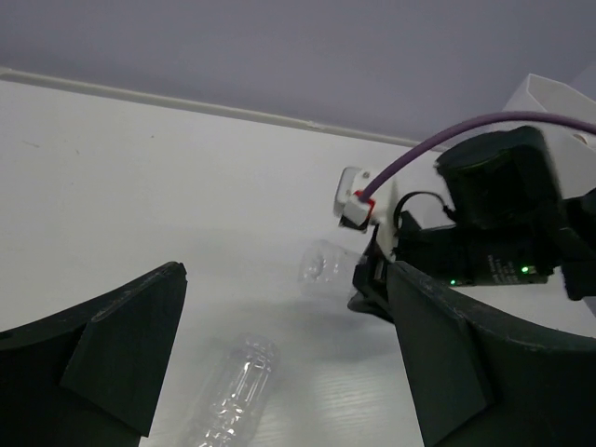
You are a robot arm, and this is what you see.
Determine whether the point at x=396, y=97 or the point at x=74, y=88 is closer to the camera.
That's the point at x=74, y=88.
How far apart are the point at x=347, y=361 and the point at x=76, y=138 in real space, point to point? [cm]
48.9 cm or so.
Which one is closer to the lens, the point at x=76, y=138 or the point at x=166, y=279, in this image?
Closer: the point at x=166, y=279
